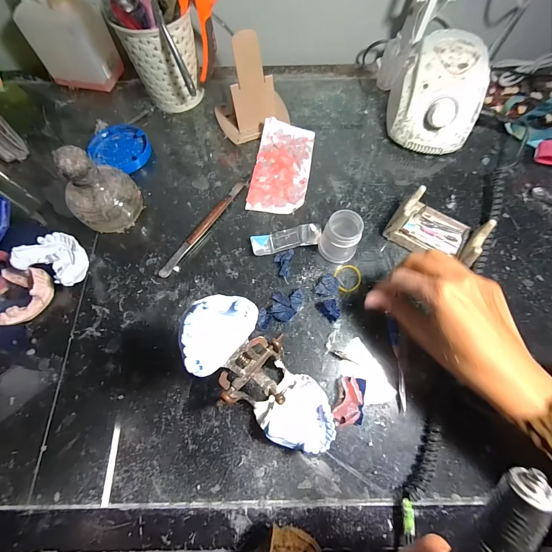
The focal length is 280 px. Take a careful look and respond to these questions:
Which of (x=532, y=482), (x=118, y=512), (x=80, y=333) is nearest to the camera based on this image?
(x=532, y=482)

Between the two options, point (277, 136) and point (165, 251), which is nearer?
point (165, 251)

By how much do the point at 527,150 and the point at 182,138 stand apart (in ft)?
1.590

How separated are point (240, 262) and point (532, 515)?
287mm

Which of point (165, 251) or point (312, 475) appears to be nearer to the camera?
point (312, 475)

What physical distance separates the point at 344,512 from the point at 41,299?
14.62 inches

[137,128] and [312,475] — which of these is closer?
[312,475]

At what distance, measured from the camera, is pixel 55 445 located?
0.265 m

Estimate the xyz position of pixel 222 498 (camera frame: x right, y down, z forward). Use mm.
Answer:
(-47, 198, 248)

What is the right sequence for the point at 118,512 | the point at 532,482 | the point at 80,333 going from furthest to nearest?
the point at 80,333 → the point at 118,512 → the point at 532,482

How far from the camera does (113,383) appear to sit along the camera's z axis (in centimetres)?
28.3

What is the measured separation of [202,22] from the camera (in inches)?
13.36

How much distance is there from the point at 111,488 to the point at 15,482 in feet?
0.281

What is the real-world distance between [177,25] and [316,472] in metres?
0.512

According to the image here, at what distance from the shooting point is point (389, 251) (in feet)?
1.106

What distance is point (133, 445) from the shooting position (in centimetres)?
26.3

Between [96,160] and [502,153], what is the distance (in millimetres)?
567

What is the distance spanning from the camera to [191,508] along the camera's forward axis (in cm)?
24.6

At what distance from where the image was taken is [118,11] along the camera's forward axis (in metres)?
0.304

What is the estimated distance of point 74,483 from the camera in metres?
0.252

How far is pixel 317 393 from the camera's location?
261 millimetres

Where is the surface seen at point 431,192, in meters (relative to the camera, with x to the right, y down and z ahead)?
(0.205, -0.110, 0.366)

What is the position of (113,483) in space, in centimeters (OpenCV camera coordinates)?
(-14.8, 18.8, 25.2)
